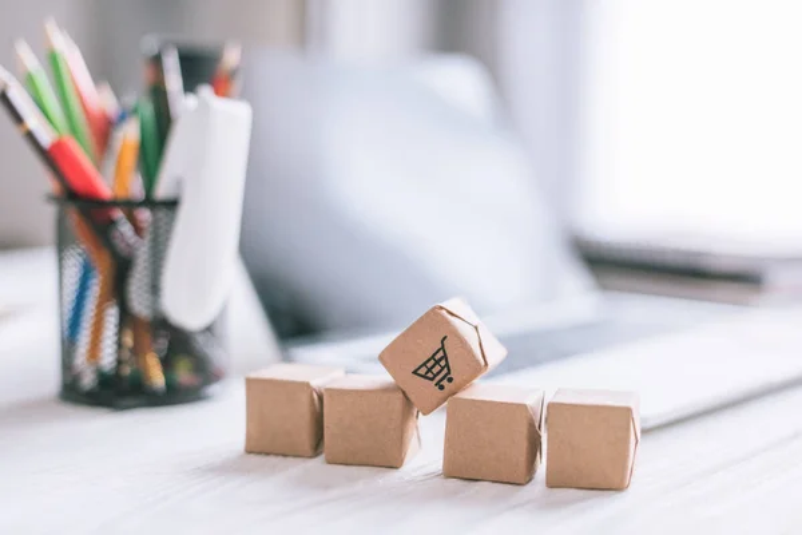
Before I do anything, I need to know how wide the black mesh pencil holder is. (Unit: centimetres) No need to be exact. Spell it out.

Six centimetres.

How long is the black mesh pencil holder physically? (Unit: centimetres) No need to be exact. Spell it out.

Ten centimetres.

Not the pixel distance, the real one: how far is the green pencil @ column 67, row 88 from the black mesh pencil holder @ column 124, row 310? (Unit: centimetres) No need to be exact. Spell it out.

Eleven centimetres.

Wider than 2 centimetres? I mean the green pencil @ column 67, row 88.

Nope.

